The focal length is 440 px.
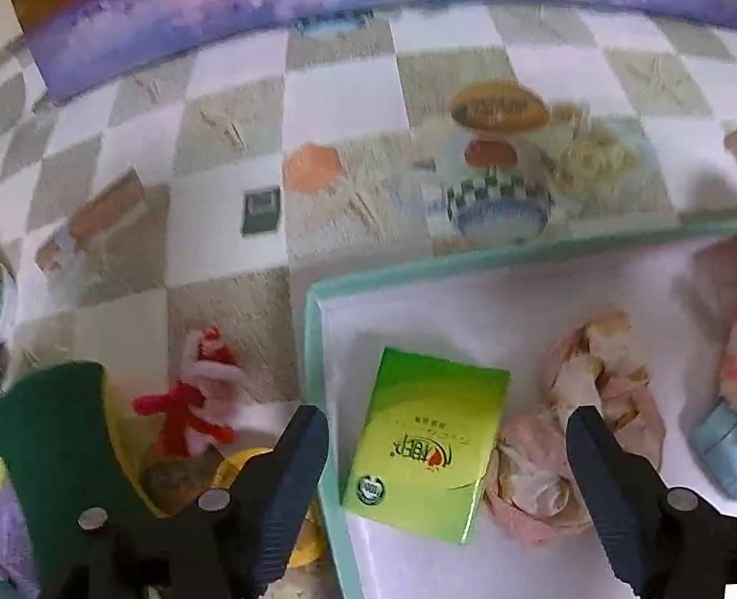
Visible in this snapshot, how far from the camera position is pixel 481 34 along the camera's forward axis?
230 millimetres

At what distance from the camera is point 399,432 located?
0.146 m

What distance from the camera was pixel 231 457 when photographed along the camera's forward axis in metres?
0.165

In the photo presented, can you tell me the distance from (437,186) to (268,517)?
165 mm

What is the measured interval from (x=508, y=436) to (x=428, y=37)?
0.228 meters

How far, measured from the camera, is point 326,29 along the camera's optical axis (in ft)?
0.801

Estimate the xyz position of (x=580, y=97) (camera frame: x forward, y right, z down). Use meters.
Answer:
(0.209, 0.116, -0.117)

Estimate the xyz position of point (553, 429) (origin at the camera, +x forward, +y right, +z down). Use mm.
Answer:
(137, 63, 45)

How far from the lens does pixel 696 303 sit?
168 mm

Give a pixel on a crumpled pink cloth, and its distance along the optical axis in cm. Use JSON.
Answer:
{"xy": [628, 411], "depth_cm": 13.6}

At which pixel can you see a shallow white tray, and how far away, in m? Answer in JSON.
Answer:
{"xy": [318, 382], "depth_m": 0.157}

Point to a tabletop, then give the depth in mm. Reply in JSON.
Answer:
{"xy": [218, 146], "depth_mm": 224}

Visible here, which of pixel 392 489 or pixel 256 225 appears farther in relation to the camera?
pixel 256 225

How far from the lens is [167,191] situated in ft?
0.722

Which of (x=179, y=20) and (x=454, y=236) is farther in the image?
(x=179, y=20)

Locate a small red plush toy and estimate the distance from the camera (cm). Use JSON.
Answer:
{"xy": [196, 396], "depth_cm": 16.6}

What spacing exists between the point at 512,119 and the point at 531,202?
52 mm

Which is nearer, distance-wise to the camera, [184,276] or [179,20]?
[184,276]

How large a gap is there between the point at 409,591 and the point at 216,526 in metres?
0.115

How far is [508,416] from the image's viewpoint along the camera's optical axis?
165mm

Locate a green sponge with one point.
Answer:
[61, 439]

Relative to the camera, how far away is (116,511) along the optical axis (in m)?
0.146

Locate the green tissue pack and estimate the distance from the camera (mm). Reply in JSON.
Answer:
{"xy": [429, 446], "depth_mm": 142}
